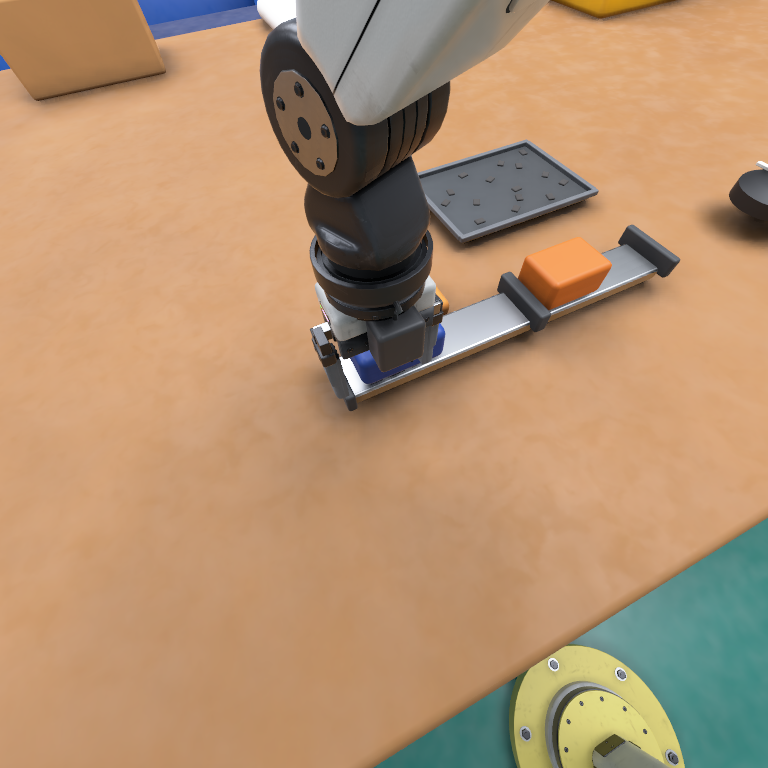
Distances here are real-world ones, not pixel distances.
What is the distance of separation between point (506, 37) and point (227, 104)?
90.7 centimetres

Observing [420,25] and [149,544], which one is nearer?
[420,25]

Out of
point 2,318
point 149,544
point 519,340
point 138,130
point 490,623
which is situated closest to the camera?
point 490,623

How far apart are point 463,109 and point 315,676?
2.982 feet

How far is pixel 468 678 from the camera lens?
0.258m

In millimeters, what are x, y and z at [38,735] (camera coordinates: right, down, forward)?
(-244, 248, 252)

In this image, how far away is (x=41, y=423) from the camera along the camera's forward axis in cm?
38.3

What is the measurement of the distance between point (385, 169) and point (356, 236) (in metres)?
0.032

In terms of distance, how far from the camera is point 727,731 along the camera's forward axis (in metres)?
0.831

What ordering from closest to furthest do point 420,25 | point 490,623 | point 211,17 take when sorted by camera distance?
point 420,25 < point 490,623 < point 211,17

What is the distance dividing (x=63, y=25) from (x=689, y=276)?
1.267m

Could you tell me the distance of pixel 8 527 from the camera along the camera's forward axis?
12.92 inches

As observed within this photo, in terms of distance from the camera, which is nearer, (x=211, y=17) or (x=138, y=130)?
(x=138, y=130)

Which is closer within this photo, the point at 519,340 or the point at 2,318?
the point at 519,340

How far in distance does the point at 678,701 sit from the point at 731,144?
1.204 m

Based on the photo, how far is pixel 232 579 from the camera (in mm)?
298

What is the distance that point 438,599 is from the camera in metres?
0.284

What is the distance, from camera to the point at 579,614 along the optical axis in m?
0.275

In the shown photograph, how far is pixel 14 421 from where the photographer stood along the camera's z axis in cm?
38.6

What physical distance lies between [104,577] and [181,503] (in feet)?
0.254

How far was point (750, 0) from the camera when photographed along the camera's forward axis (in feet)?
3.165

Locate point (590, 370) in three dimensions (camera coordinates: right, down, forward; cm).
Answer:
(22.4, -1.5, 38.7)

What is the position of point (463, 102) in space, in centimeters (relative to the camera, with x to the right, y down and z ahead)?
(16.2, -57.3, 72.8)
